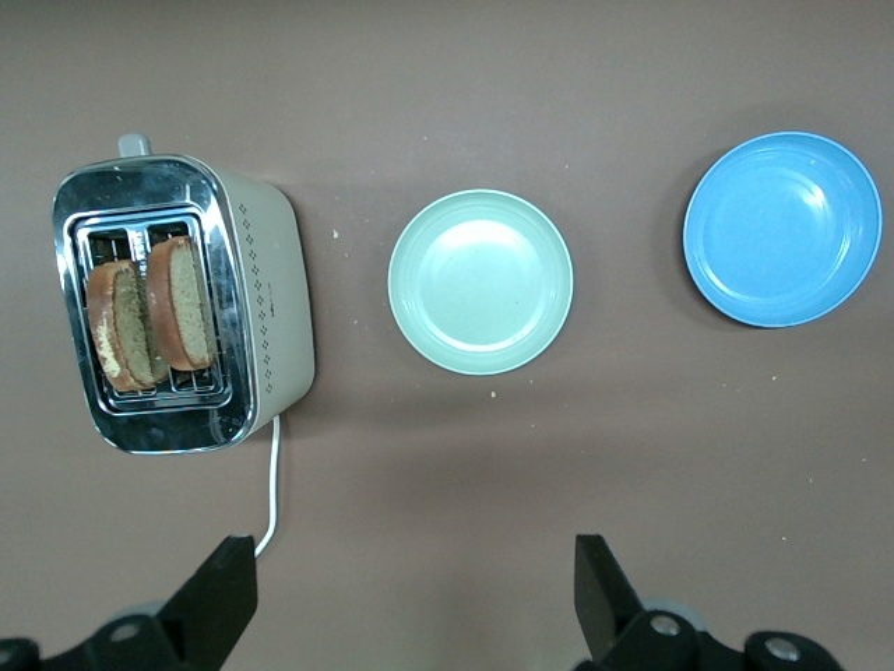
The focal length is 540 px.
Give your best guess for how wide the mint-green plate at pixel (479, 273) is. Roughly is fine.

About 197 mm, judging by the image.

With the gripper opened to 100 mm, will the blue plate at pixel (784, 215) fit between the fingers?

no

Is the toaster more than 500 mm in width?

no

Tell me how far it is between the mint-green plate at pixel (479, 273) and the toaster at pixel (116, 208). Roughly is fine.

Looks like 346 mm.

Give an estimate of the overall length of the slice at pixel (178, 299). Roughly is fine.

Best guess, 99 mm.

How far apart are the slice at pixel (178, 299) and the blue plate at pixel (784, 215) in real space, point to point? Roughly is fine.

~588 mm

